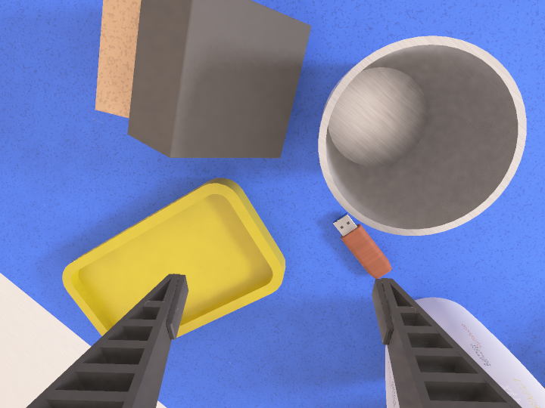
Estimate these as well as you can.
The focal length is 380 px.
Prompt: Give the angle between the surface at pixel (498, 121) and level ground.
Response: 90 degrees.

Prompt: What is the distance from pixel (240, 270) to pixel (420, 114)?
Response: 16.3 cm.

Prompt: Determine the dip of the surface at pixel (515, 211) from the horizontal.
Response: 0 degrees.

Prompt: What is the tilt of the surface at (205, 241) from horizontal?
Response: 0 degrees.

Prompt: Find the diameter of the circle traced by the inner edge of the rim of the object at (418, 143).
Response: 6.6 cm.

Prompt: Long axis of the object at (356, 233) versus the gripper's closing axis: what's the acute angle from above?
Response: 50 degrees.

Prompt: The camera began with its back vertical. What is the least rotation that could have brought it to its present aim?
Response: 71 degrees.

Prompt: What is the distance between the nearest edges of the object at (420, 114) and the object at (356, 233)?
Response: 3.2 cm.

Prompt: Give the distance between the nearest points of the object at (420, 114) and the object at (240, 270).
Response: 6.8 cm.

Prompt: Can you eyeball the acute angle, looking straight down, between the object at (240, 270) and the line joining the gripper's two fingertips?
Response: 31 degrees.

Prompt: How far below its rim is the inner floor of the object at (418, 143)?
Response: 11.2 cm.

